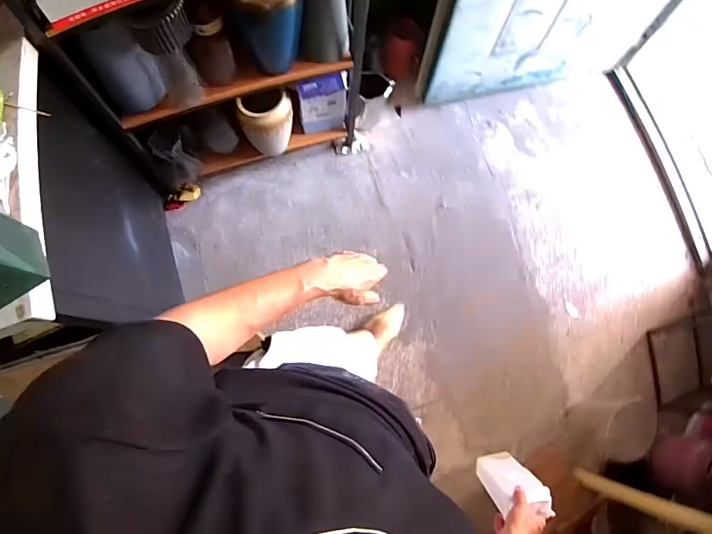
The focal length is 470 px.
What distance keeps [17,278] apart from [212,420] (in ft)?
1.247

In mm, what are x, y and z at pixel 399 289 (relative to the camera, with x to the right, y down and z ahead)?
(131, 67, 1416)

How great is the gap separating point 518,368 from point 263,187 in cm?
97.9

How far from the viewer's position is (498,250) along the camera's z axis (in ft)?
4.765

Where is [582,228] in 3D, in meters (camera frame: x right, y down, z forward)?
(0.786, -0.127, 1.477)

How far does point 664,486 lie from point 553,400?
0.482 meters

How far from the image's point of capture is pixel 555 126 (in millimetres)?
1569

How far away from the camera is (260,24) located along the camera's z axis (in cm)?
79.9

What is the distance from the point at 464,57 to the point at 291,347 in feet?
3.461

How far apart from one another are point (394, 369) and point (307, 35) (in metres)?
0.960

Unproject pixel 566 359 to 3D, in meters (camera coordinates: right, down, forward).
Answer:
(0.698, 0.308, 1.413)

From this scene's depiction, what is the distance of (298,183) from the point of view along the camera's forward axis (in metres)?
1.420

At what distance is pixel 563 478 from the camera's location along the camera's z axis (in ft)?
3.845

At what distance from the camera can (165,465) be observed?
6.61 inches

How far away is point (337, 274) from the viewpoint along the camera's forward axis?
0.526 metres

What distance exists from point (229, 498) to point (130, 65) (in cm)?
87.1

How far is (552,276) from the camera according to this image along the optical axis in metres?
1.449

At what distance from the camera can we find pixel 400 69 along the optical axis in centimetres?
142.6
